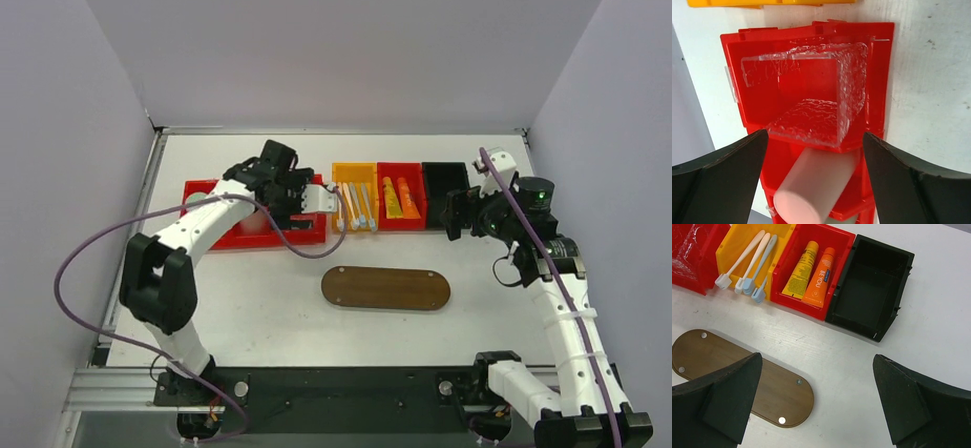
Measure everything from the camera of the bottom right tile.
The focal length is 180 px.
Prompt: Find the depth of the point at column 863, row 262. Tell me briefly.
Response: I'd estimate 0.421 metres.

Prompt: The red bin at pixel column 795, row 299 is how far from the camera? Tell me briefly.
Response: 0.370 metres, roughly.

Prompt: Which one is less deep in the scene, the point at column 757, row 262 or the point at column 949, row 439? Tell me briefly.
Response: The point at column 949, row 439 is closer.

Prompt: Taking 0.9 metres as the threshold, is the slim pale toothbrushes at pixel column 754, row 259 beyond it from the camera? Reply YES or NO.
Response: NO.

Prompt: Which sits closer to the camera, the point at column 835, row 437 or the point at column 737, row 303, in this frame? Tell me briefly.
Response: The point at column 835, row 437 sits closer.

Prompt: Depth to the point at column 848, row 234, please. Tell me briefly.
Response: Roughly 0.364 metres.

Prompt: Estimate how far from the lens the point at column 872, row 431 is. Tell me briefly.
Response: Looks like 0.363 metres.

